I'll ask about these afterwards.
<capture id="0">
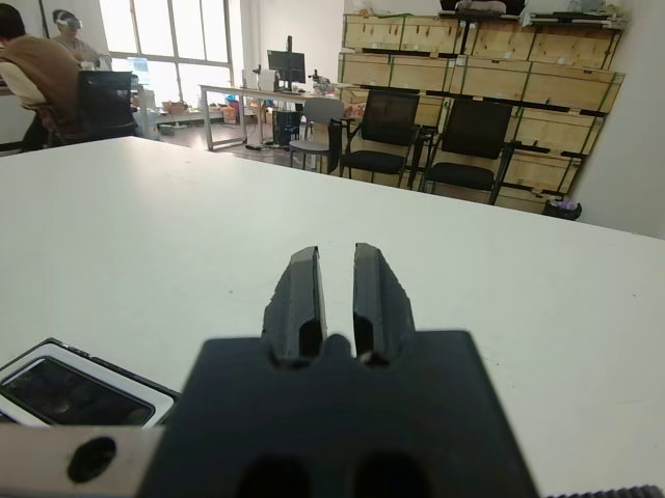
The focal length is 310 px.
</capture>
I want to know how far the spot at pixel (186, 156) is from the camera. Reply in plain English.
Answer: 71.1 cm, roughly.
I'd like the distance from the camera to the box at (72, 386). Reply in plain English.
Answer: Looks like 16.5 cm.
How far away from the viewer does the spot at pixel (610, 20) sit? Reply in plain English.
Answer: 201.2 cm from the camera.
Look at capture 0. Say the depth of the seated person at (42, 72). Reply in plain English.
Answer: The camera is 162.2 cm from the seated person at (42, 72).
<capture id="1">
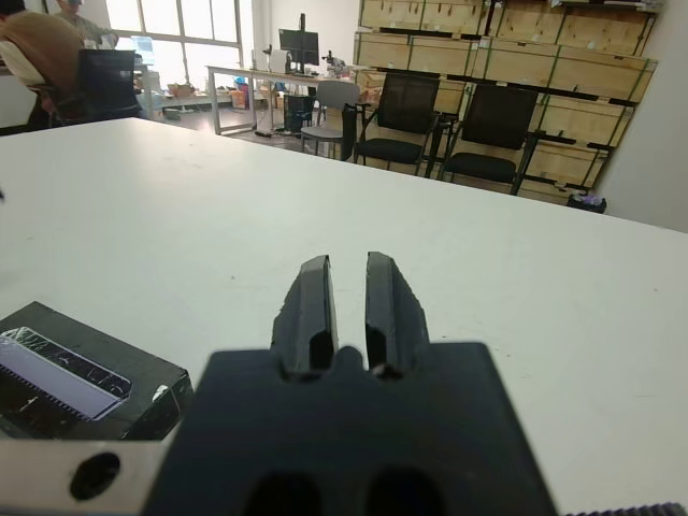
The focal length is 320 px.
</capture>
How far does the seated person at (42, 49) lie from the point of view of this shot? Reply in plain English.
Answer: Somewhere near 156.6 cm.
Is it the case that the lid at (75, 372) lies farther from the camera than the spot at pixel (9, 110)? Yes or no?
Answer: No
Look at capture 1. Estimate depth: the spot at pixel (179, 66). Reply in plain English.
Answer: Depth: 424.4 cm.
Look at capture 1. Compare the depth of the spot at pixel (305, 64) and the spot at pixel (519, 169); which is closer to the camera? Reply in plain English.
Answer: It looks like the spot at pixel (519, 169) is nearer.
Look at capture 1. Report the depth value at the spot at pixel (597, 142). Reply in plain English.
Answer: It's 223.9 cm away.
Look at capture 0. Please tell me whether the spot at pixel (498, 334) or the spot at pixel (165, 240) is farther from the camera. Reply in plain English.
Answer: It's the spot at pixel (165, 240).
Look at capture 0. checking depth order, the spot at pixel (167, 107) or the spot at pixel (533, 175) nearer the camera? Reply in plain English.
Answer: The spot at pixel (533, 175) is the nearer one.
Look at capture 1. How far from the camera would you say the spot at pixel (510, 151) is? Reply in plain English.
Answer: The depth is 237.9 cm.
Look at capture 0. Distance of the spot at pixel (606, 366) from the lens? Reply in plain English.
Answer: Depth: 24.2 cm.
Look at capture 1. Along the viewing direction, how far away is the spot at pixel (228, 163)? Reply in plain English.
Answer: The spot at pixel (228, 163) sits about 57.3 cm away.
